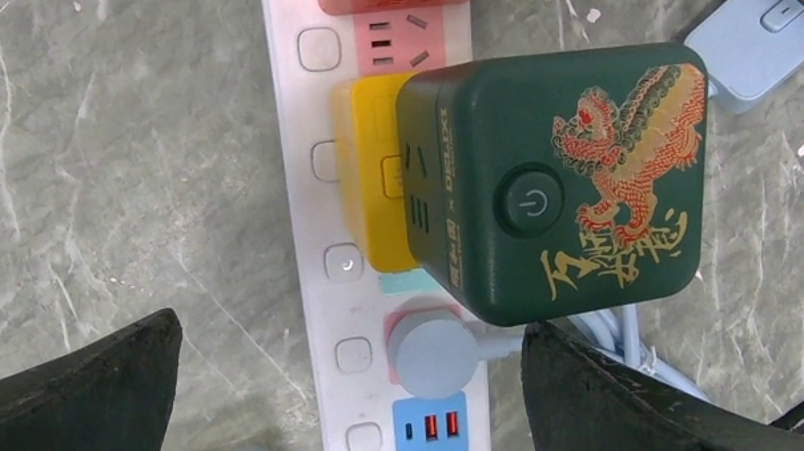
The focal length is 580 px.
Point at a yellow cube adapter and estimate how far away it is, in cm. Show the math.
Pixel: (365, 128)
Opposite edges: (372, 78), (376, 269)
Size in the image = √((376 - 372)² + (269 - 78)²) = 191 px
Actual size ≈ 5.7 cm
Depth = focal length · actual size / size in the image = 580 · 5.7 / 191 = 17.3 cm
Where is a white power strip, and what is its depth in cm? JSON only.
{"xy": [353, 297], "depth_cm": 24.4}
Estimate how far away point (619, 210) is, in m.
0.12
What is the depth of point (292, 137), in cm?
22.5
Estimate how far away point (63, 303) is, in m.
0.26
